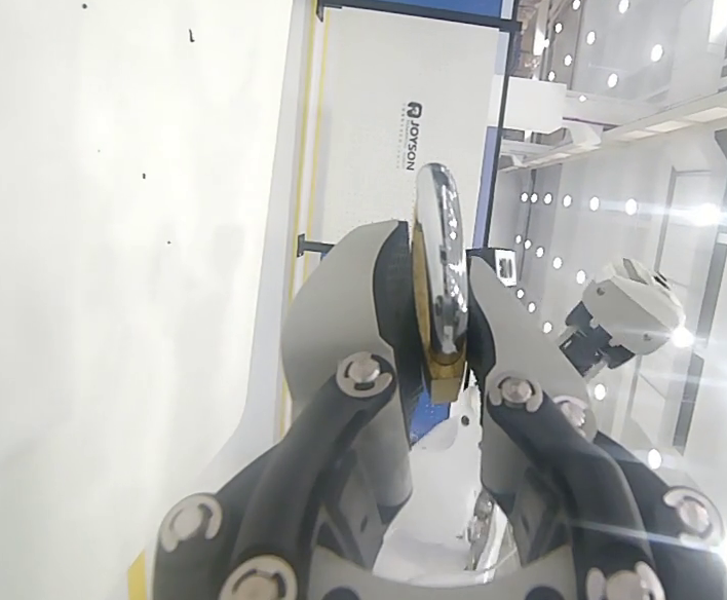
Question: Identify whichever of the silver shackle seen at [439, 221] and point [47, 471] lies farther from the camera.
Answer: point [47, 471]

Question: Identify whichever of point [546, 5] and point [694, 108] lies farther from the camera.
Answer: point [546, 5]

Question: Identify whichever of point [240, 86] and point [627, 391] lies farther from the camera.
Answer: point [627, 391]

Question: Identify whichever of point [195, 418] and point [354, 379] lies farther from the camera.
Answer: point [195, 418]

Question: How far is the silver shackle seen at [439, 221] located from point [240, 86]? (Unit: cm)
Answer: 36.7 cm

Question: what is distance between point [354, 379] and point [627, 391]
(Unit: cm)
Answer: 609.8 cm

